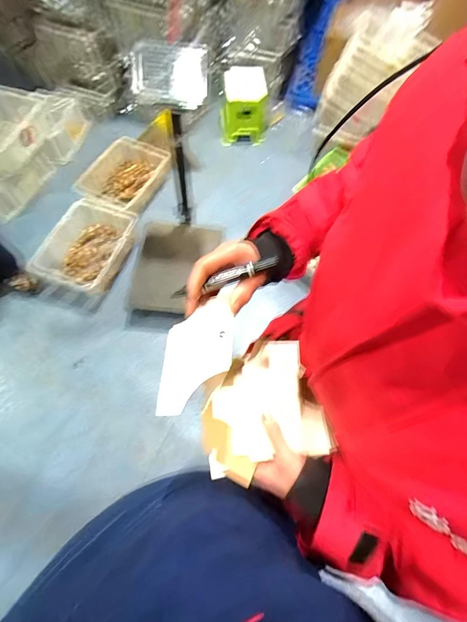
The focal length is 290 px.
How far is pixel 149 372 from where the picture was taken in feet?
4.445

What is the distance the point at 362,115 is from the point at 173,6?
1.131 metres

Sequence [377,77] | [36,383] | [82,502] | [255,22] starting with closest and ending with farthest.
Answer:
[82,502]
[36,383]
[377,77]
[255,22]

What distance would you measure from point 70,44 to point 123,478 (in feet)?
7.859

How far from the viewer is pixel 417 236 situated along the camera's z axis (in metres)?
0.184

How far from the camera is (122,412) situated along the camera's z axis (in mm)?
1303

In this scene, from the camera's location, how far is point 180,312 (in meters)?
1.393

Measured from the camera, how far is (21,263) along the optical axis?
57.34 inches

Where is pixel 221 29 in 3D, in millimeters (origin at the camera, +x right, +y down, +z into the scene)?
(-73, -1721, 1767)

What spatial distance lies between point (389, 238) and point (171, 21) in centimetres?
189.3

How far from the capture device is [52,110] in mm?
1770

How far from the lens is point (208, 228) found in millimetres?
1624

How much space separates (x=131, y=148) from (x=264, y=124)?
2.930 feet

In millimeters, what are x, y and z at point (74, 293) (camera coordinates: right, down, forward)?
(-804, -90, 1467)

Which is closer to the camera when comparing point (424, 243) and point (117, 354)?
point (424, 243)

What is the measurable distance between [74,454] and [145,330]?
605mm

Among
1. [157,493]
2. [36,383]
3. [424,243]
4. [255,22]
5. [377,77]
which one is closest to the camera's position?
[424,243]

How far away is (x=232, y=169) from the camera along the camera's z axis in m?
1.771

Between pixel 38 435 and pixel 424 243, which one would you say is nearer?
pixel 424 243

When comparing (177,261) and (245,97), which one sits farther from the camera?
(245,97)

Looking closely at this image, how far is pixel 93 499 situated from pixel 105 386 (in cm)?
44.7

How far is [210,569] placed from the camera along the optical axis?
0.242 meters

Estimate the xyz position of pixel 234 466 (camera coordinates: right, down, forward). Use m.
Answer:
(0.002, 0.194, 0.360)
